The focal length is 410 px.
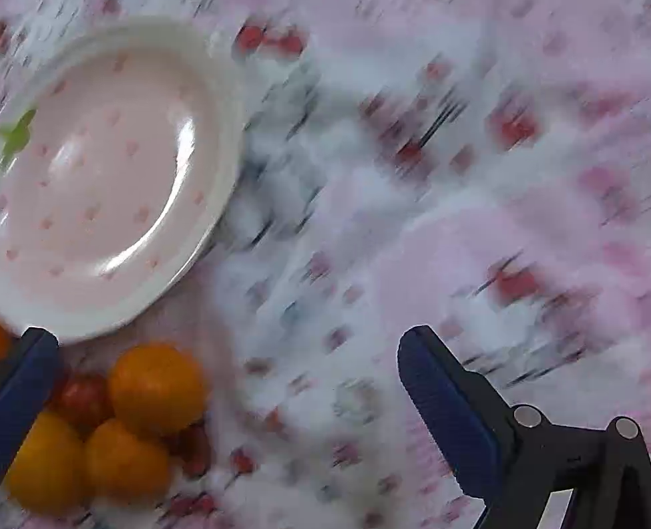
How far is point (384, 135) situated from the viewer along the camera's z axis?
18.9cm

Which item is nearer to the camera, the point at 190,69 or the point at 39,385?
the point at 39,385

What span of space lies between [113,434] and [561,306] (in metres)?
0.20

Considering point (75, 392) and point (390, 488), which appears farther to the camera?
point (75, 392)

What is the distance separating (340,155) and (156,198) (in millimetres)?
100

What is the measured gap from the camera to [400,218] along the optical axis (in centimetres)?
18.9

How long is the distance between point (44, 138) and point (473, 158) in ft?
0.87

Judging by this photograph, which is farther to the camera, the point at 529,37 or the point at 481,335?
the point at 529,37

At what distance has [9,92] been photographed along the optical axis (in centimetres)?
22.5

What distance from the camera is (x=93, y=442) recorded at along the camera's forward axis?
160 millimetres

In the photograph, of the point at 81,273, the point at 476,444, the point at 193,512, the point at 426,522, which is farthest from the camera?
the point at 81,273

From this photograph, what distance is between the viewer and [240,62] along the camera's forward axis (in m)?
0.20

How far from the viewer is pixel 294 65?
0.19 meters

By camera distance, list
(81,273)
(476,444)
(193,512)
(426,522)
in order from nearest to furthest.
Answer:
1. (476,444)
2. (426,522)
3. (193,512)
4. (81,273)

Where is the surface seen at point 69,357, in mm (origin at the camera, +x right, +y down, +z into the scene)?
(-139, 57, 194)

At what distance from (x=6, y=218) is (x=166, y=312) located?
0.456ft

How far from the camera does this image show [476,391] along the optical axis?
0.09m

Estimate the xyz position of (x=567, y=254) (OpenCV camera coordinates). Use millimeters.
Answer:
(114, -1, 168)

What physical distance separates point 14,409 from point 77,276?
0.15m

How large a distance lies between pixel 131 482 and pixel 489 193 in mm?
210

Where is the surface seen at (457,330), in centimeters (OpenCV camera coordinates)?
(5.4, 2.7, 16.0)

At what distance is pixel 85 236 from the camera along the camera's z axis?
0.677 ft

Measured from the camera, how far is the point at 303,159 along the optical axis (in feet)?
0.62
